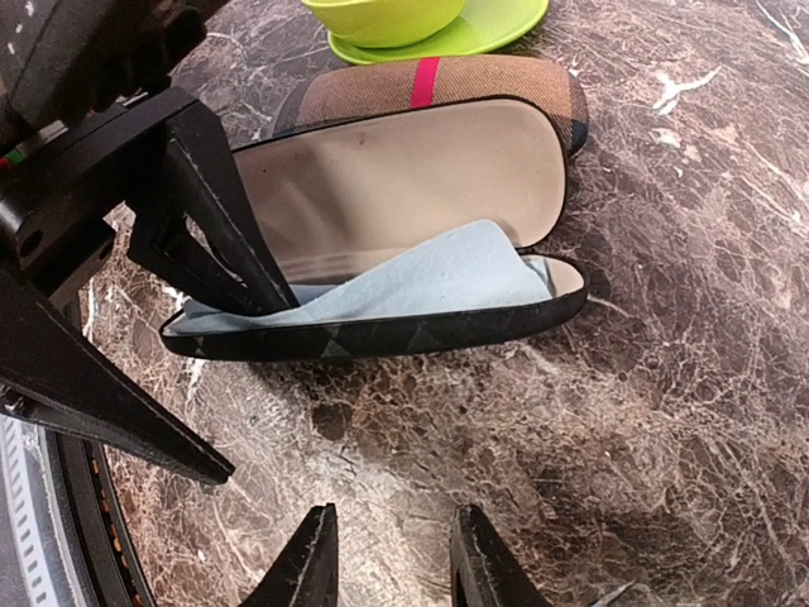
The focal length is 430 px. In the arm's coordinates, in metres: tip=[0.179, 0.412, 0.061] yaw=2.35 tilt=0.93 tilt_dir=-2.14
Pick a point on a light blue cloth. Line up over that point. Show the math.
Light blue cloth: pixel (470, 268)
Going straight down, the gripper lands at: (436, 516)
Offset right in the picture ≈ 0.020 m
Offset up in the picture ≈ 0.077 m
Picture right, in the arm's axes = (cos(yaw), sin(yaw)) = (cos(2.35), sin(2.35)) = (-0.703, 0.711)
Picture up, in the arm's axes = (-sin(yaw), cos(yaw)) = (-0.711, -0.703)
Move = offset right × picture right + offset up × picture up = 0.020 × (-0.703, 0.711) + 0.077 × (-0.711, -0.703) = (-0.069, -0.040) m
Goal = tip + move = (0.179, 0.412) + (-0.069, -0.040) = (0.110, 0.372) m
Length of the move = √((-0.069)² + (-0.040)²) = 0.080 m
Lined up before moving (within 0.02 m)? 0.080 ≥ 0.02, so no
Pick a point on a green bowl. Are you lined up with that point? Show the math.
Green bowl: pixel (369, 24)
Going straight down, the gripper lands at: (436, 516)
Offset right in the picture ≈ -0.018 m
Offset up in the picture ≈ 0.244 m
Picture right, in the arm's axes = (cos(yaw), sin(yaw)) = (cos(2.35), sin(2.35)) = (-0.703, 0.711)
Picture up, in the arm's axes = (-sin(yaw), cos(yaw)) = (-0.711, -0.703)
Move = offset right × picture right + offset up × picture up = -0.018 × (-0.703, 0.711) + 0.244 × (-0.711, -0.703) = (-0.161, -0.184) m
Goal = tip + move = (0.179, 0.412) + (-0.161, -0.184) = (0.018, 0.228) m
Length of the move = √((-0.161)² + (-0.184)²) = 0.244 m
Lined up (within 0.02 m)? 0.244 ≥ 0.02, so no
